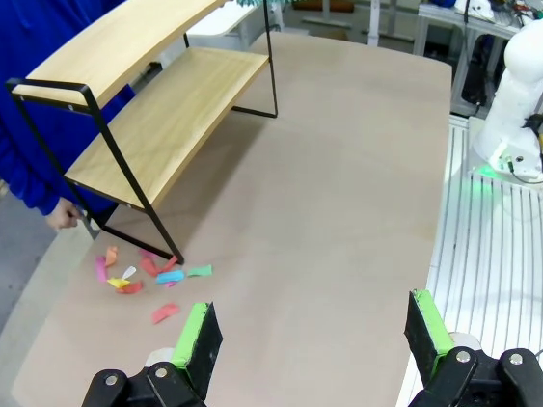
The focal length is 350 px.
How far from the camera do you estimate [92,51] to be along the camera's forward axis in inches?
15.47

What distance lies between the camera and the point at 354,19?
9.554ft

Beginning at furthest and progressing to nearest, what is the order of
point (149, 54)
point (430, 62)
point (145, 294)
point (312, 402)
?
point (430, 62) > point (145, 294) > point (312, 402) > point (149, 54)

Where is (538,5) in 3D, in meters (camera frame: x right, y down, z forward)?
(1.785, -1.347, 1.582)

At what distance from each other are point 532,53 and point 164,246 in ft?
2.722

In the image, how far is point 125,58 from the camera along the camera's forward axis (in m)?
0.362

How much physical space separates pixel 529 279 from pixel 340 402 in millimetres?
536

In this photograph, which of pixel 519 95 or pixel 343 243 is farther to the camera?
pixel 519 95

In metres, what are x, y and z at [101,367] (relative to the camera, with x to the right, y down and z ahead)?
(-0.278, 0.266, 0.481)

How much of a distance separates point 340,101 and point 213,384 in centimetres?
66.5

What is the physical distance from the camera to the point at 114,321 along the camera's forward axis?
0.529m

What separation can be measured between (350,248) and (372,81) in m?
0.502

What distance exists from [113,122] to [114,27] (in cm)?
19.4

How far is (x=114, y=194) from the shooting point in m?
0.479

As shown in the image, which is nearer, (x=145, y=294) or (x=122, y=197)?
(x=122, y=197)

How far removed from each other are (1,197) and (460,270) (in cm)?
263.9

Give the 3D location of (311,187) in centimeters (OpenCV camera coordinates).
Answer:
(7.5, -3.0, 66.0)

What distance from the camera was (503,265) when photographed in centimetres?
66.1

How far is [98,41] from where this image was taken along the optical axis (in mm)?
409

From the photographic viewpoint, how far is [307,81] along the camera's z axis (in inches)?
34.34

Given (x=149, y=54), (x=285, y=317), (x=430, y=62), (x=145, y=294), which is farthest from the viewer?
(x=430, y=62)

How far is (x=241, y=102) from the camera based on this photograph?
32.88 inches
